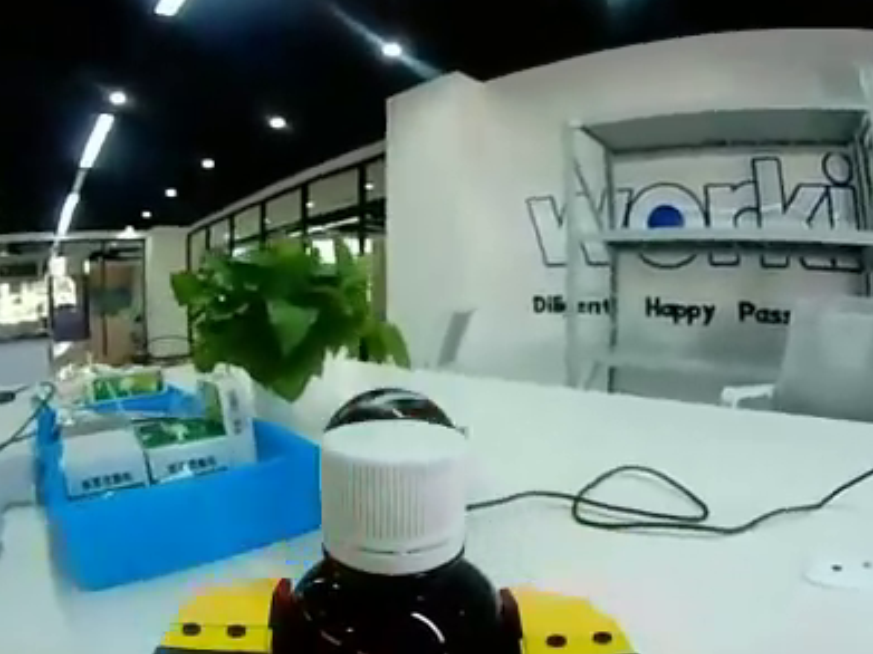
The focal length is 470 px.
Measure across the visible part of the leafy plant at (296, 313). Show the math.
Physical size ≈ 26.8 cm
Edges: (193, 345), (368, 291)
Apparent size = √((368 − 193)² + (345 − 291)²) = 183 px
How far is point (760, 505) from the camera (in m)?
0.36
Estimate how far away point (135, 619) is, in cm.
23.7
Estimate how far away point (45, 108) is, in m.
2.70
